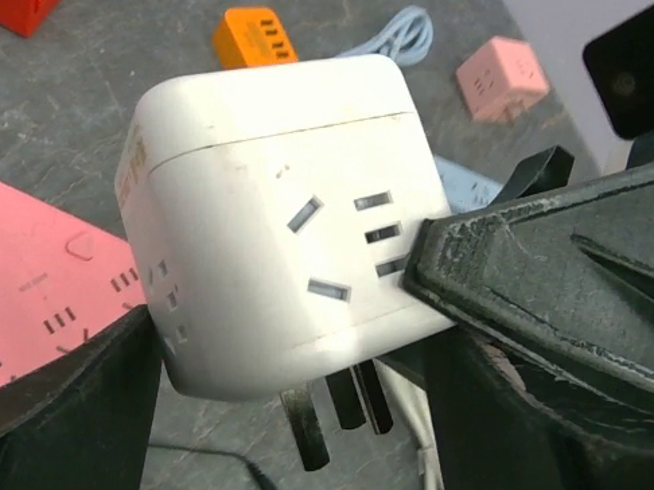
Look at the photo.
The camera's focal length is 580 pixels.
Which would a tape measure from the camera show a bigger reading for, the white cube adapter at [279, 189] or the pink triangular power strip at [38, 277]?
The pink triangular power strip
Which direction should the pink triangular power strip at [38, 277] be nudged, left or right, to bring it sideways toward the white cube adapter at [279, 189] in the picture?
Right
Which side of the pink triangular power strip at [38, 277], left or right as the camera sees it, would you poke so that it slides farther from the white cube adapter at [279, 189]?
Right
